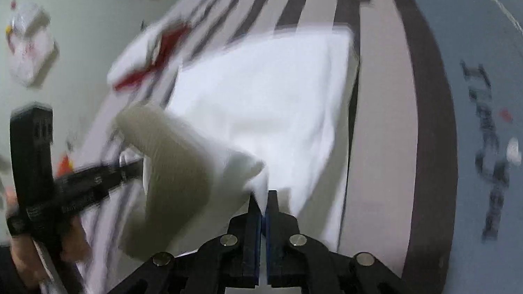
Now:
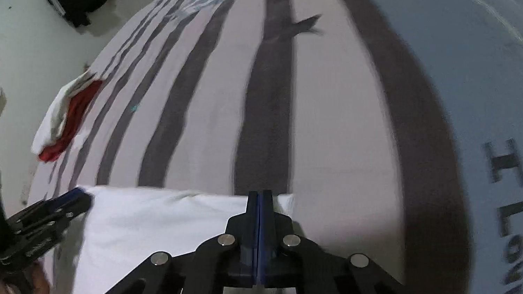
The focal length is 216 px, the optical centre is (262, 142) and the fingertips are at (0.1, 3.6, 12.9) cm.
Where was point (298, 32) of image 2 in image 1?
[361, 4]
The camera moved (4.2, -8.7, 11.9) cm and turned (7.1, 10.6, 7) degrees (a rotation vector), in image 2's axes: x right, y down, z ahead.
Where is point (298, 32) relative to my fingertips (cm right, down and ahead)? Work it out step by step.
In image 1: (361, 4)
Lens distortion: too large to triangulate
Depth by eye ≈ 20.1 cm
Right of the camera ≈ 3.7 cm
Down from the camera ≈ -11.4 cm
Offset = (right, down, depth) − fingertips = (3.7, -11.4, 20.1) − (0.1, 3.6, 12.9) = (3.6, -15.0, 7.2) cm
Would closing now pinch that exact spot? no
